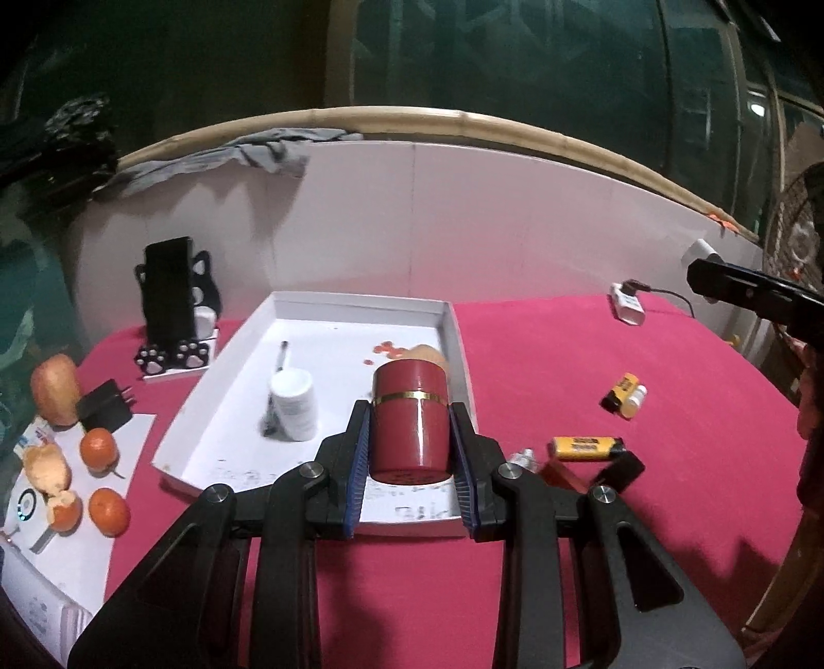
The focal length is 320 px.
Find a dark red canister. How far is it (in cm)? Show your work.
Location: (410, 426)
Edges: (373, 422), (449, 422)
Span in the image = 449 - 373 = 76 px
True span: about 2.5 cm
Distance from the camera = focal length * true span / span in the image = 320 * 2.5 / 76 = 10.5 cm
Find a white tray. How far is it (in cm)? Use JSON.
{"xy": [212, 442], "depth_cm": 24.3}
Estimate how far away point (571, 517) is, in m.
0.063
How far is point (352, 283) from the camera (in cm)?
45.0
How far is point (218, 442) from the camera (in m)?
0.244
